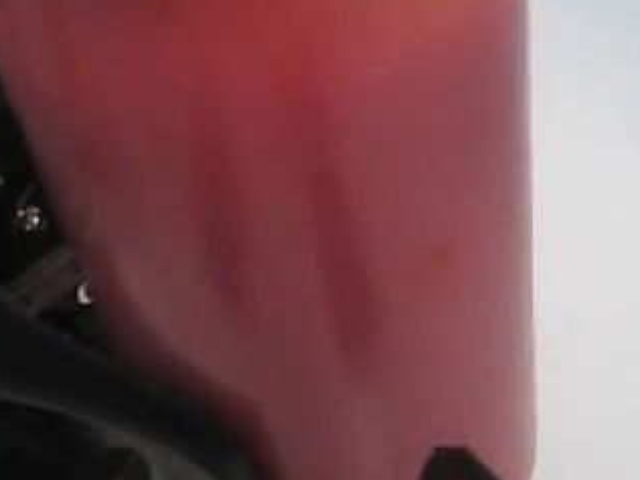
### Please give distance of the bottle at [270, 150] from the spot at [375, 209]. (Unit: inches)
0.7 in

### Please give distance of the spot at [632, 80] from the spot at [71, 148]. (Unit: inches)
20.3 in

### Please give distance of the spot at [636, 114] from the spot at [45, 276]. (Unit: inches)
17.5 in

### Please give distance of the spot at [75, 183] from the spot at [576, 45]. (Unit: inches)
21.7 in

